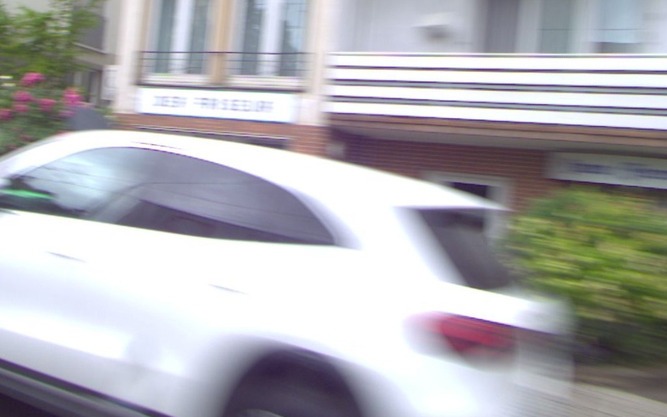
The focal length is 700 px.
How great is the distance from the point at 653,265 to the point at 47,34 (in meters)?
15.0

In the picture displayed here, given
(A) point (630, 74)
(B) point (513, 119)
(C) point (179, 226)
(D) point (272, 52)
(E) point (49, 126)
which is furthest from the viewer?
(E) point (49, 126)

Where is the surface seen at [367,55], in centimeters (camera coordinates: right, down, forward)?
(47, -208, 978)

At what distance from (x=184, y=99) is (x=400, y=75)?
360 centimetres

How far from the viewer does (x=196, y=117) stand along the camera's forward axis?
1102 centimetres

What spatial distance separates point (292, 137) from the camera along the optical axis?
33.5 ft

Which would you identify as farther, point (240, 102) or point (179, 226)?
point (240, 102)

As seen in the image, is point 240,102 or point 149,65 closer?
point 240,102

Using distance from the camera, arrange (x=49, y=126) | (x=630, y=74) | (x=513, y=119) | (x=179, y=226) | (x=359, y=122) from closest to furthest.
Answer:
1. (x=179, y=226)
2. (x=630, y=74)
3. (x=513, y=119)
4. (x=359, y=122)
5. (x=49, y=126)

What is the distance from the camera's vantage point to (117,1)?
2141 cm

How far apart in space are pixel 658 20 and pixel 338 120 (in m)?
4.32

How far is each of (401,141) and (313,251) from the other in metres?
6.62

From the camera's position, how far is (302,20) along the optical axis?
1064 cm

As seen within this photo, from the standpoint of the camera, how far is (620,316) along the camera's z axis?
6206 millimetres

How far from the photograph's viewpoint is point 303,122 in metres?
10.2

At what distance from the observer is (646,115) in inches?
326

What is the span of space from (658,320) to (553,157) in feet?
12.0

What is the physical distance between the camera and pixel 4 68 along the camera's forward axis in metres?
17.6

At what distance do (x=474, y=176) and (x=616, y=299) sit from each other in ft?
14.9

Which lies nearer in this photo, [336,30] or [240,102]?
[336,30]

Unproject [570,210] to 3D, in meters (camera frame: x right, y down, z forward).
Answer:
(2.42, 0.00, 7.40)

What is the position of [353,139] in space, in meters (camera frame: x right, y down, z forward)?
(0.29, -1.03, 10.82)

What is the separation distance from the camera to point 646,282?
20.2 ft
